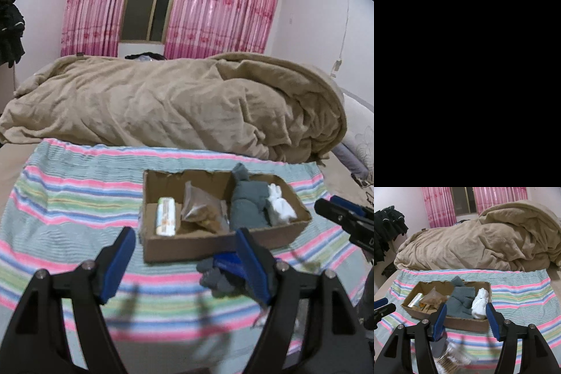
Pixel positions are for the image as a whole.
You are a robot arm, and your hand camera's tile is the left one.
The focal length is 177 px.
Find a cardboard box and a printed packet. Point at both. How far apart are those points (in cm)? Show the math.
Cardboard box: pixel (213, 244), depth ≈ 20.0 cm
Printed packet: pixel (166, 216), depth ≈ 21.9 cm
Difference in the image plane ≈ 6.6 cm
Depth difference = 21.9 − 20.0 = 1.9 cm
Total distance = √(difference in the image plane² + depth difference²) = √(6.6² + 1.9²) = 6.9 cm
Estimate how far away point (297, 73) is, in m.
0.343
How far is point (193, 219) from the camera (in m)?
0.243
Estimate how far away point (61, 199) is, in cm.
26.7
